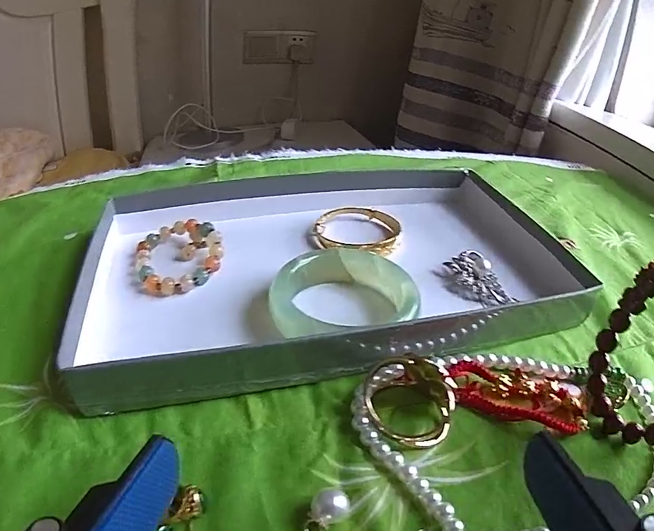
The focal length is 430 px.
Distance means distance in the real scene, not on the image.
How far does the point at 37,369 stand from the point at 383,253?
0.719 feet

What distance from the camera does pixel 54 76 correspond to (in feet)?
2.604

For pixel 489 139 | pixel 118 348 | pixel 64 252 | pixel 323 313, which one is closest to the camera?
pixel 118 348

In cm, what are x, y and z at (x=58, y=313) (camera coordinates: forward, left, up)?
(22.0, 16.1, -2.4)

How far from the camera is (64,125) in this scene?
86.5 centimetres

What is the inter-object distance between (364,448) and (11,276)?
270 millimetres

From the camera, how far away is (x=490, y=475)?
6.01 inches

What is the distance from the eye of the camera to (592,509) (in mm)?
64

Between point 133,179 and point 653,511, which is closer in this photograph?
point 653,511

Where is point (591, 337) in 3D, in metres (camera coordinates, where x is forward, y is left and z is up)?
(0.227, -0.163, -0.040)

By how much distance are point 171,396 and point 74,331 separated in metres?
0.059

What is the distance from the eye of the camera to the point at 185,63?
0.916 meters

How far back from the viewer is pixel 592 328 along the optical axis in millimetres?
233

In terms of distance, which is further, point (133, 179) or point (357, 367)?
point (133, 179)

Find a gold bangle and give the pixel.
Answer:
[358, 228]

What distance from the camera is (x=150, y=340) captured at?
20.7 centimetres

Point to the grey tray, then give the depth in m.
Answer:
[159, 381], 0.164 m

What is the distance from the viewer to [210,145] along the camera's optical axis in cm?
89.3

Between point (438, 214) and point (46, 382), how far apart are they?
0.299m

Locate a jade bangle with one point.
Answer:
(345, 294)
